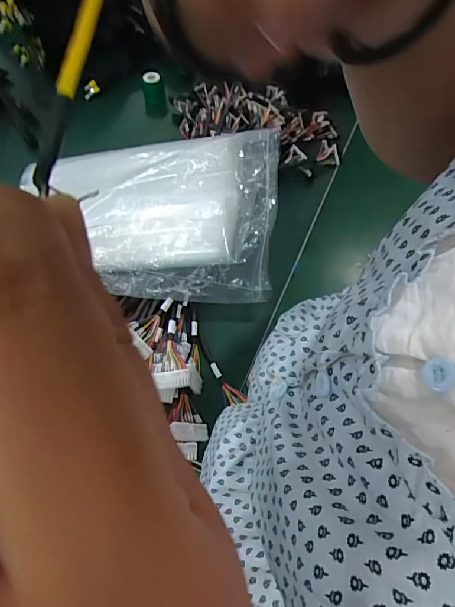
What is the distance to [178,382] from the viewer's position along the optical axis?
0.54 m

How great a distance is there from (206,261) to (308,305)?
21.4 cm

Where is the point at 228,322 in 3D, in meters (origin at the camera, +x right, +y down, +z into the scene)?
(0.002, 0.028, 0.643)

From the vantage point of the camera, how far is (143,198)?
62.3cm

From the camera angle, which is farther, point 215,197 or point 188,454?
point 215,197

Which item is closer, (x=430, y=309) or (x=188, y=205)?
(x=430, y=309)

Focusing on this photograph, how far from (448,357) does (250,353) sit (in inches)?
19.91

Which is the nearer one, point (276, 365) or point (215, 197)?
point (276, 365)

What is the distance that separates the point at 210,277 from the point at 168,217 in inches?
4.28

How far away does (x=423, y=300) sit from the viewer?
17.3cm

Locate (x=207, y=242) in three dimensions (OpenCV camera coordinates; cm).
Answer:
(-2.7, -8.2, 57.7)

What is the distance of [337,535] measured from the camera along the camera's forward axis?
15.8cm

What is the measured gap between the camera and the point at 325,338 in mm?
224

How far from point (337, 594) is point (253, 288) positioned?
447mm

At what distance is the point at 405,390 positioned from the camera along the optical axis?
0.16 meters

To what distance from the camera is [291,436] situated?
23.5 centimetres

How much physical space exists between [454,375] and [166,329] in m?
0.48

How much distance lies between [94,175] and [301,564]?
0.67 meters

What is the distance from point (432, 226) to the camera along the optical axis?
19.5 centimetres

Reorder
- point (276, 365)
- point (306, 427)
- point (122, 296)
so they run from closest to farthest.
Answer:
point (306, 427) < point (276, 365) < point (122, 296)

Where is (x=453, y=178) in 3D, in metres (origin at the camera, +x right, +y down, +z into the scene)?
(0.111, -0.061, 0.211)

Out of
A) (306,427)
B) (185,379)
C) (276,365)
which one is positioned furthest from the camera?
(185,379)

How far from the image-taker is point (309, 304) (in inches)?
16.17
